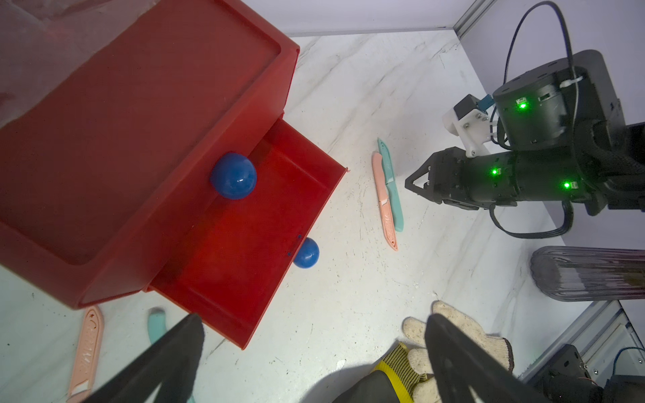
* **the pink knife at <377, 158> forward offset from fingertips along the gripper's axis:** 35 cm
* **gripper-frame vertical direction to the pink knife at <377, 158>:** down
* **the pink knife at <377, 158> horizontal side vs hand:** right
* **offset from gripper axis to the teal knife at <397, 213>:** right 15 cm; down 12 cm
